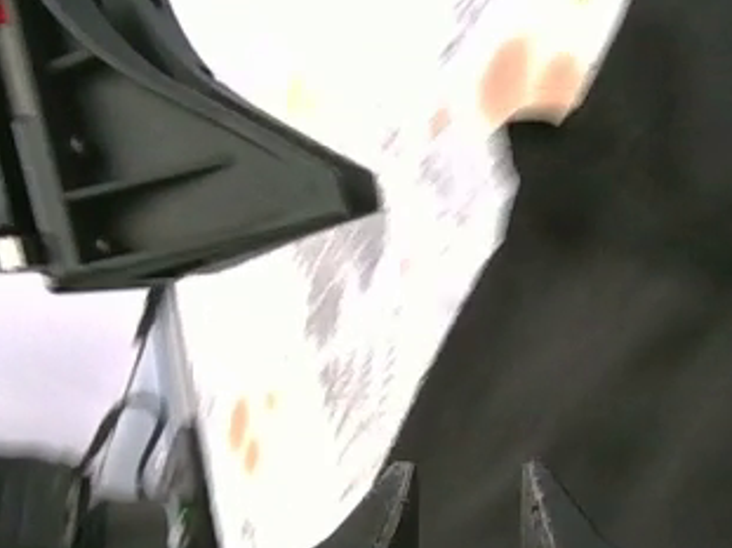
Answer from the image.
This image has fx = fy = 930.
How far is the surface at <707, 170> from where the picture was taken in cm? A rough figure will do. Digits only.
25
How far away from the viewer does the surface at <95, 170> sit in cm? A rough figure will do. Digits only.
28
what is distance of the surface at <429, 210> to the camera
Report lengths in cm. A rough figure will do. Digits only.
41
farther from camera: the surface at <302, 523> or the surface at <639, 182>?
surface at <302, 523>
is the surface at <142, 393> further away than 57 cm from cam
yes
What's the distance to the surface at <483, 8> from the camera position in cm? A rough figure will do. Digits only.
40
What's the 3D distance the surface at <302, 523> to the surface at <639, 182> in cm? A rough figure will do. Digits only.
26
